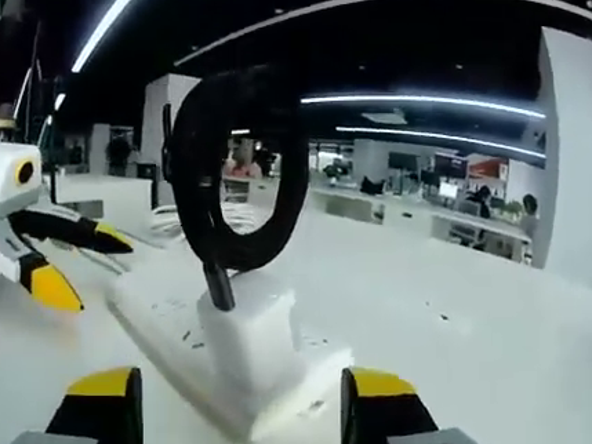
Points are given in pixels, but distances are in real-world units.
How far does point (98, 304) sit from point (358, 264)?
1.261 ft

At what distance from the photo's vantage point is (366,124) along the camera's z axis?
484.7cm

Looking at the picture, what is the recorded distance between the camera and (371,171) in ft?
15.997

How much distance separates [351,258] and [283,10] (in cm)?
314.3

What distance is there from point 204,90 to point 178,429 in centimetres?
16.6

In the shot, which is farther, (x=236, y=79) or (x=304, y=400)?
(x=304, y=400)

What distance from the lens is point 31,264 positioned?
0.157 metres

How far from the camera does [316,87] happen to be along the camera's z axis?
4.441 meters

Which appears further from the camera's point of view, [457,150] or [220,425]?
[457,150]

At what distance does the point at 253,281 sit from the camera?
134mm

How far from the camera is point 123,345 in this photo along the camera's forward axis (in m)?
0.178

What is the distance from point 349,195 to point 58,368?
8.625 ft

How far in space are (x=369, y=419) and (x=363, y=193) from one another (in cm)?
284.4

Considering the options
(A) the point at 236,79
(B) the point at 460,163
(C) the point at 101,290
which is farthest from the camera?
(B) the point at 460,163

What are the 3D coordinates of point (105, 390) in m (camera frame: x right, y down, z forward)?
(-0.062, 0.057, 0.070)

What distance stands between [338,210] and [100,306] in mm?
2574

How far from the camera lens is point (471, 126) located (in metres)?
4.111

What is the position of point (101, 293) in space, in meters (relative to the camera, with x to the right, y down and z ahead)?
(-0.202, 0.073, 0.250)

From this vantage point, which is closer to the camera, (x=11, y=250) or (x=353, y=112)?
(x=11, y=250)

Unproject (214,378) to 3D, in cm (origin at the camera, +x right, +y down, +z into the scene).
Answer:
(-4.2, 8.5, 13.7)

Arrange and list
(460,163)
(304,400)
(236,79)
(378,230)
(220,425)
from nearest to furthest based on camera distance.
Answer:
1. (236,79)
2. (220,425)
3. (304,400)
4. (378,230)
5. (460,163)

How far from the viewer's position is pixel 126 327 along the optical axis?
201 mm

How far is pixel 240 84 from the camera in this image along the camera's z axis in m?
0.107
